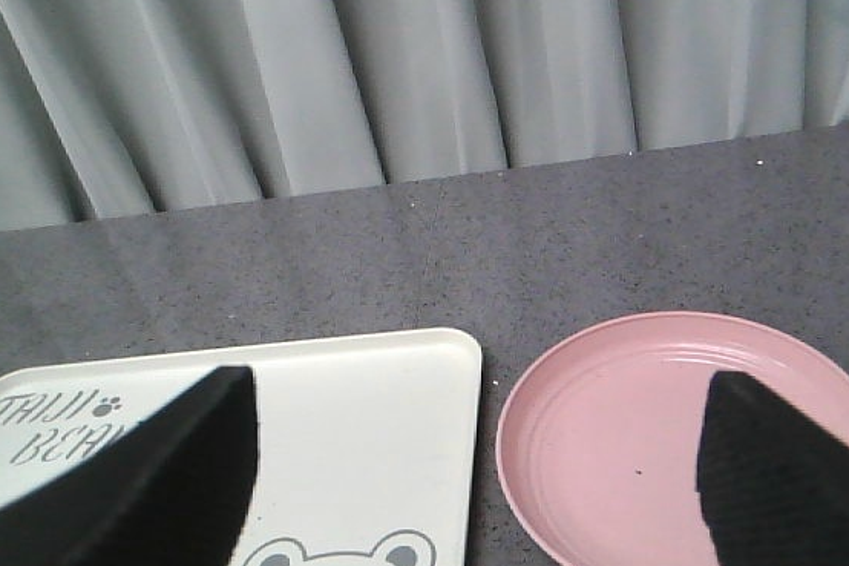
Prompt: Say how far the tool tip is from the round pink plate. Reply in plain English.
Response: From the fingertips, the distance to the round pink plate comes to 34.8 cm.

